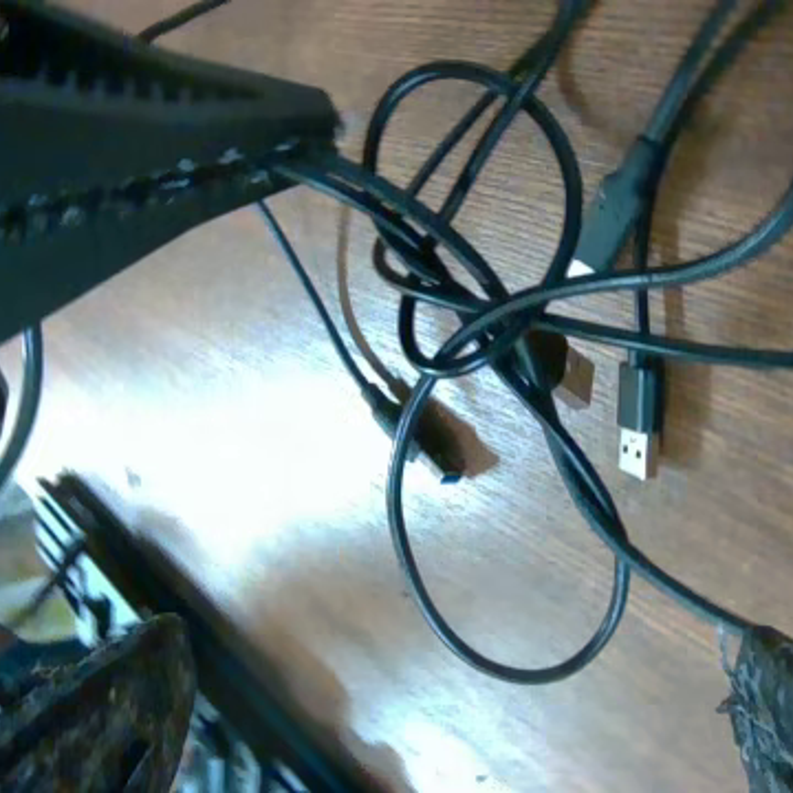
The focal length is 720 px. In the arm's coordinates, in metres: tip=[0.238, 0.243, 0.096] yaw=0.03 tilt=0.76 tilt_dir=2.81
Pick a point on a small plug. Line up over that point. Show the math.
Small plug: at (639, 373)
Spot straight below the gripper: (767, 480)
Error right in the picture: about -0.032 m
Error up in the picture: about 0.024 m
Picture right, in the arm's axes = (cos(yaw), sin(yaw)) = (cos(0.03), sin(0.03)) = (1.000, 0.030)
Picture up, in the arm's axes = (-sin(yaw), cos(yaw)) = (-0.030, 1.000)
Move = error right * picture right + error up * picture up = -0.032 * (1.000, 0.030) + 0.024 * (-0.030, 1.000) = (-0.033, 0.023) m
Target = tip + move = (0.238, 0.243) + (-0.033, 0.023) = (0.205, 0.266) m
Distance to move = sqrt((-0.033)^2 + 0.023^2) = 0.040 m
Lined up already (within 0.02 m)? 0.040 >= 0.02, so no
